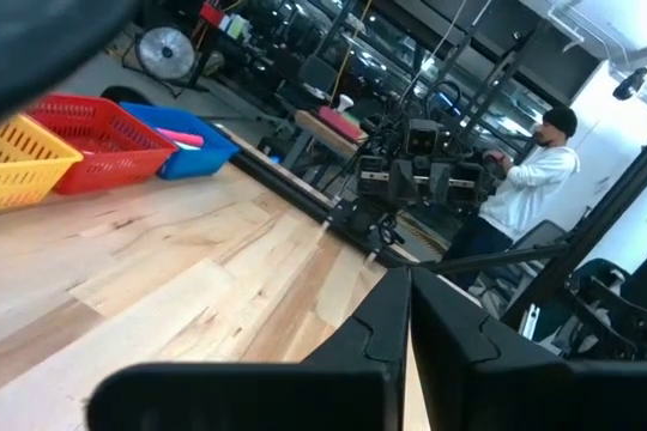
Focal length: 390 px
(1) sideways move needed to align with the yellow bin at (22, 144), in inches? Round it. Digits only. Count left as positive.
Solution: +13
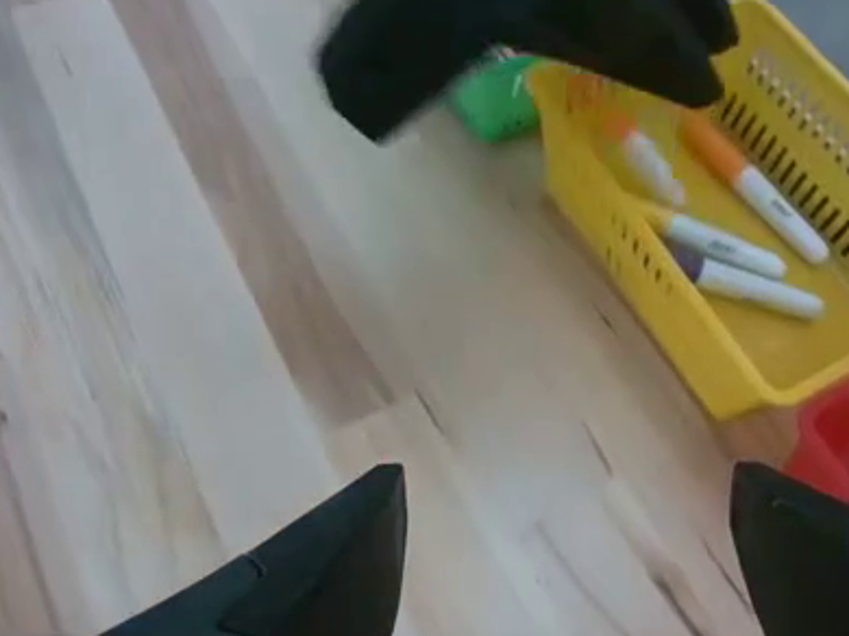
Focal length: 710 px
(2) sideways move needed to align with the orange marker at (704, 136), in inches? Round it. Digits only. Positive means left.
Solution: -3
